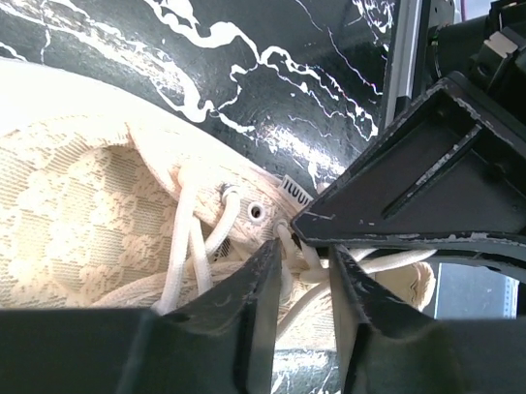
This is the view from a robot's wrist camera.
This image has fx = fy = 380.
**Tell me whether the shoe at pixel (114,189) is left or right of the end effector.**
left

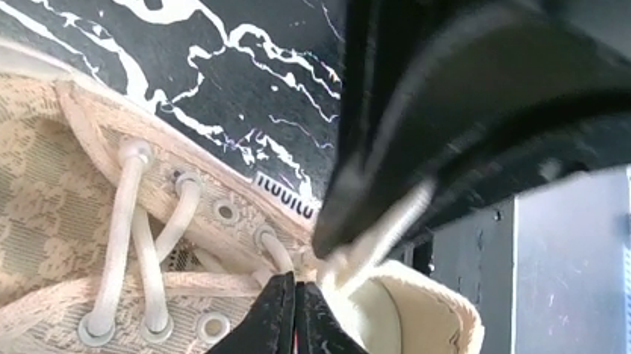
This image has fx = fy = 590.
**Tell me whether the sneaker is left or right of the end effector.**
left

